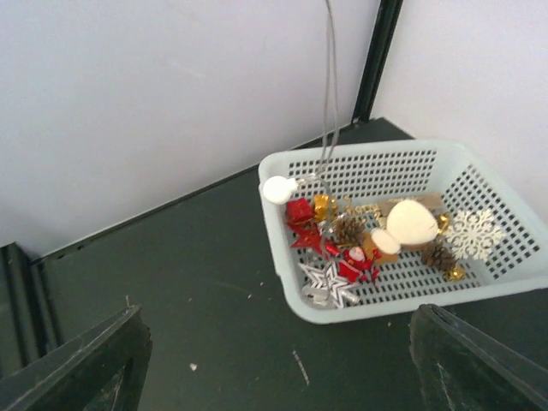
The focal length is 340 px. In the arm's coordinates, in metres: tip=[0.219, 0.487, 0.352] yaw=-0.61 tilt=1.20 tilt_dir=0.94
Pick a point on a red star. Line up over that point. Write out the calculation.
Red star: at (309, 239)
Spot straight below the gripper: below the image
Offset right in the image ≈ 0.063 m
Offset up in the image ≈ 0.264 m
Image right, in the arm's axes = (cos(yaw), sin(yaw)) = (cos(-0.61), sin(-0.61)) = (0.820, -0.573)
Image up, in the arm's axes = (-sin(yaw), cos(yaw)) = (0.573, 0.820)
Move = offset right × image right + offset up × image up = 0.063 × (0.820, -0.573) + 0.264 × (0.573, 0.820) = (0.203, 0.180) m
Goal = tip + move = (0.219, 0.487) + (0.203, 0.180) = (0.422, 0.667) m
Length of the move = √(0.203² + 0.180²) = 0.271 m
Already lined up (within 0.02 m)? 0.271 ≥ 0.02, so no
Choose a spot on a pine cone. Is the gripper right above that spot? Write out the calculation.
Pine cone: at (438, 257)
Spot straight below the gripper: below the image
Offset right in the image ≈ 0.244 m
Offset up in the image ≈ 0.229 m
Image right, in the arm's axes = (cos(yaw), sin(yaw)) = (cos(-0.61), sin(-0.61)) = (0.820, -0.573)
Image up, in the arm's axes = (-sin(yaw), cos(yaw)) = (0.573, 0.820)
Move = offset right × image right + offset up × image up = 0.244 × (0.820, -0.573) + 0.229 × (0.573, 0.820) = (0.331, 0.048) m
Goal = tip + move = (0.219, 0.487) + (0.331, 0.048) = (0.550, 0.535) m
Length of the move = √(0.331² + 0.048²) = 0.334 m
Lined up (within 0.02 m)? 0.334 ≥ 0.02, so no
